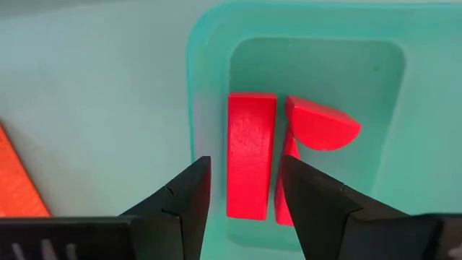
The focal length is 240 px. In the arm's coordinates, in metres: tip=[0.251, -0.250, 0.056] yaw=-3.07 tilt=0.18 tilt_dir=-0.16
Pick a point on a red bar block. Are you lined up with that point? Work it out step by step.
Red bar block: pixel (289, 149)
Where the gripper would land: (256, 145)
Gap right in the picture ≈ 0.020 m
Gap up in the picture ≈ -0.001 m
Picture right, in the arm's axes = (cos(yaw), sin(yaw)) = (cos(-3.07), sin(-3.07)) = (-0.997, -0.072)
Picture up, in the arm's axes = (-sin(yaw), cos(yaw)) = (0.072, -0.997)
Move = gap right · picture right + gap up · picture up = 0.020 · (-0.997, -0.072) + (-0.001) · (0.072, -0.997) = (-0.020, 0.000) m
Goal = tip + move = (0.251, -0.250) + (-0.020, 0.000) = (0.231, -0.250) m
Distance to move = √((-0.020)² + 0.000²) = 0.02000 m
Lined up (within 0.02 m)? 0.02000 ≥ 0.02, so no
